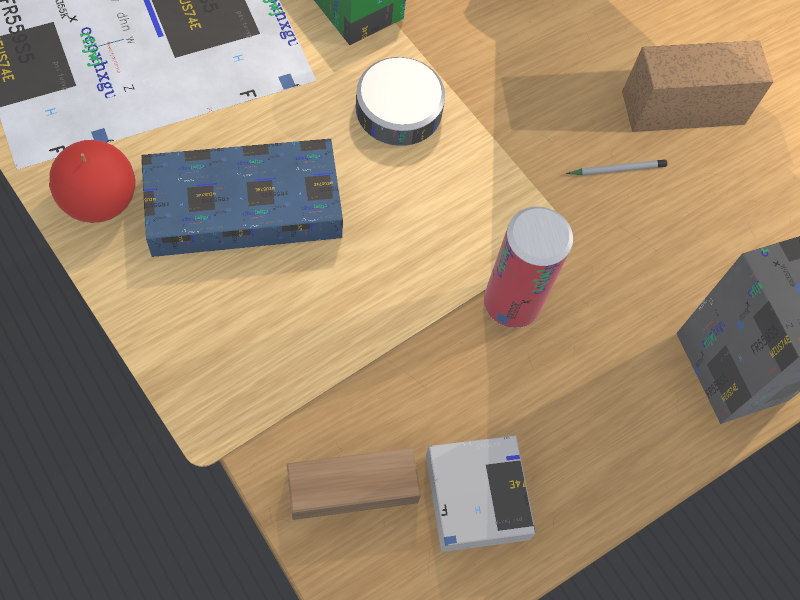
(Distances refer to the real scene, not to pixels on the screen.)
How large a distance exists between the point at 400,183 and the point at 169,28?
0.946ft

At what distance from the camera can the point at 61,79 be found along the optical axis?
99.5 cm

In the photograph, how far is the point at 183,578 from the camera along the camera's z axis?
62.26 inches

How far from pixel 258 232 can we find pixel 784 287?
17.37 inches

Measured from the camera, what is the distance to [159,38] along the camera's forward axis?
102.4cm

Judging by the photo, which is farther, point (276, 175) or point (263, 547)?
point (263, 547)

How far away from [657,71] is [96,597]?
3.737ft

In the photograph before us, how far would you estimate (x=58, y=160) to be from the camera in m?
0.889

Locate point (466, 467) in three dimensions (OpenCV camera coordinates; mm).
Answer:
(54, 137, 838)

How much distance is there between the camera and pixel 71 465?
1641 millimetres

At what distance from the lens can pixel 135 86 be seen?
39.30 inches

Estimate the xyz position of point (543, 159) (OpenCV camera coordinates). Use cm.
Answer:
(14.0, -13.7, 100.1)

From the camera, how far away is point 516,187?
3.223ft

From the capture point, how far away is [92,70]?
1002mm

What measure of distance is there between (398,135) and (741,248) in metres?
0.344

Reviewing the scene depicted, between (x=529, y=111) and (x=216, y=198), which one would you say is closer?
(x=216, y=198)
